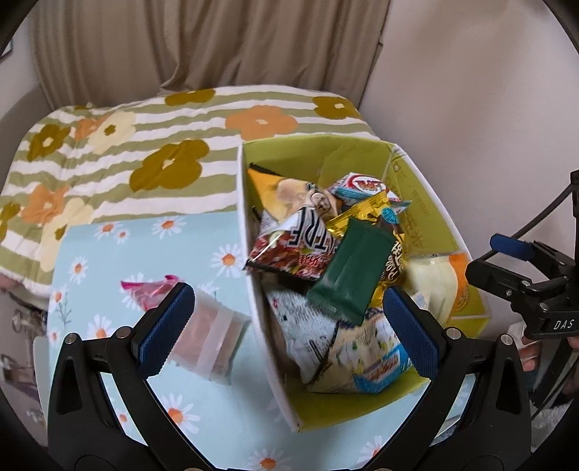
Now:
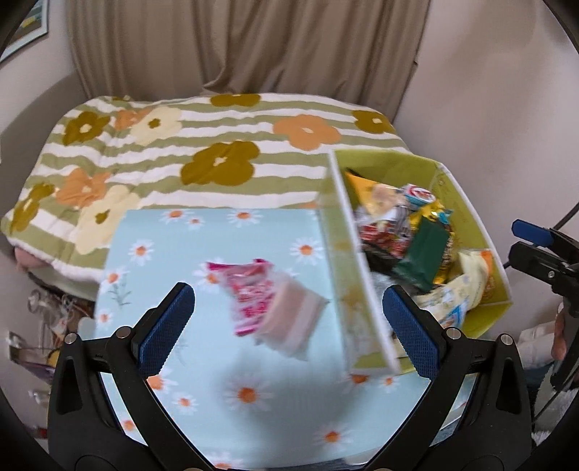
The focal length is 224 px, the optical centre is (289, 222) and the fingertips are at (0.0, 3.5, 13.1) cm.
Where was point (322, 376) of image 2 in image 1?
[247, 402]
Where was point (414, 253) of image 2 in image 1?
[335, 271]
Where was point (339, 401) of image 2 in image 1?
[271, 428]
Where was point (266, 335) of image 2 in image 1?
[179, 357]
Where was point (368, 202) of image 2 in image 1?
[272, 204]
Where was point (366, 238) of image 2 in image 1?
[255, 257]
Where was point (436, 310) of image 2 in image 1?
[362, 355]
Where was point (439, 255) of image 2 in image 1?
[379, 268]
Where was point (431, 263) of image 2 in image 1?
[364, 282]
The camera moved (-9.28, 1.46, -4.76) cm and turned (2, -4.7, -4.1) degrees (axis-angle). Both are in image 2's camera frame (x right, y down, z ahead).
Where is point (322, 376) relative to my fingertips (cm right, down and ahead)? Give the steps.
Same point in image 1: (247, 402)
Lens distortion: too large to triangulate
Estimated depth ≈ 24.7 cm
Right of the camera ≈ 4.4 cm
Down from the camera ≈ 20.8 cm
Offset = (right, down, depth) − fingertips = (4.4, 20.8, 24.7) − (0.0, 3.5, 13.1) = (4.4, 17.3, 11.6) cm
Would closing now pinch that exact spot? no
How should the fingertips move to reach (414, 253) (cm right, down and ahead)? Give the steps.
Same point in image 1: (335, 271)
Lens distortion: too large to triangulate
Estimated depth ≈ 22.1 cm
Right of the camera ≈ 14.1 cm
Down from the camera ≈ 3.4 cm
Offset = (right, down, depth) − fingertips = (14.1, 3.4, 22.1) − (0.0, 3.5, 13.1) = (14.1, -0.1, 9.0) cm
Would closing now pinch that exact spot? no
